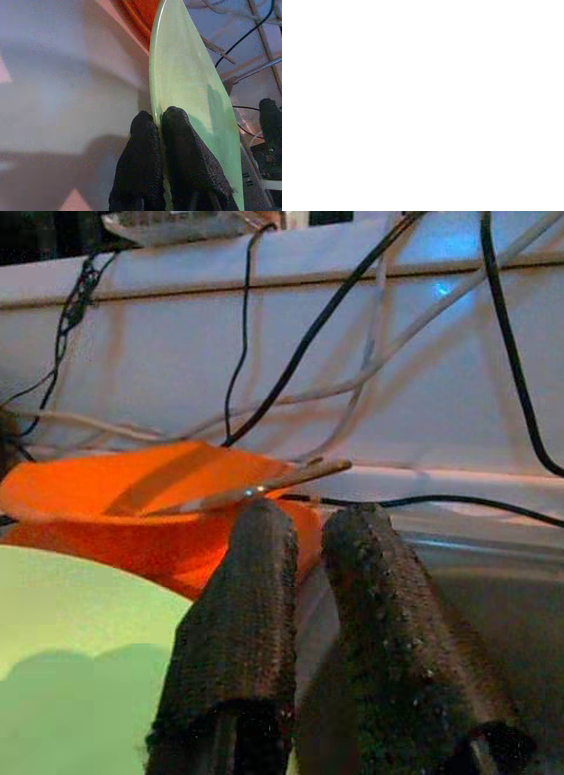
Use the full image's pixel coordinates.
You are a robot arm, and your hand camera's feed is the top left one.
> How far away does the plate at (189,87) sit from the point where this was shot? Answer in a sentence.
The plate at (189,87) appears at a camera distance of 0.166 metres.
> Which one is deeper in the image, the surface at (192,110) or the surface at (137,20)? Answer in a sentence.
Of the two, the surface at (137,20) and the surface at (192,110), the farther is the surface at (137,20).
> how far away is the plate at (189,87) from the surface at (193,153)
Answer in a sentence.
The estimated distance from the plate at (189,87) to the surface at (193,153) is 0.110 metres.
